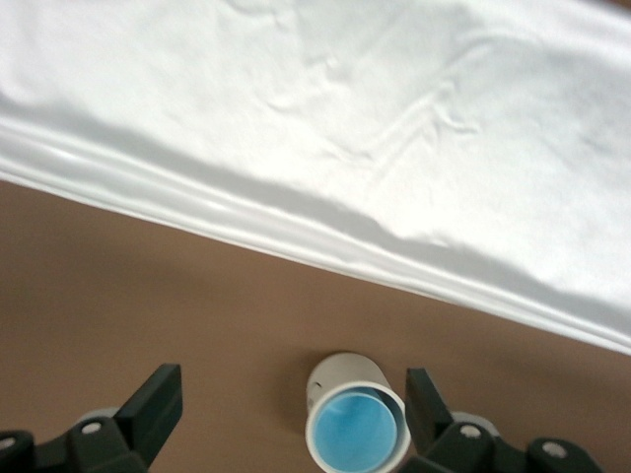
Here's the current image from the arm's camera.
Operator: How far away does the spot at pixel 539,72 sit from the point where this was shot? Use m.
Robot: approx. 0.403 metres
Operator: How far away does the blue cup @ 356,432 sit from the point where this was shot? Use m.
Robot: approx. 0.345 metres
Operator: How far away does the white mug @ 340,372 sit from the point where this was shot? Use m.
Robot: approx. 0.366 metres
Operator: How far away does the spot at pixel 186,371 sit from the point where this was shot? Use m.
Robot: approx. 0.407 metres
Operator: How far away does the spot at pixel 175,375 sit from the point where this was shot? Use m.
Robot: approx. 0.145 metres
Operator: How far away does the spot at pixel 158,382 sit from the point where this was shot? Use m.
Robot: approx. 0.133 metres
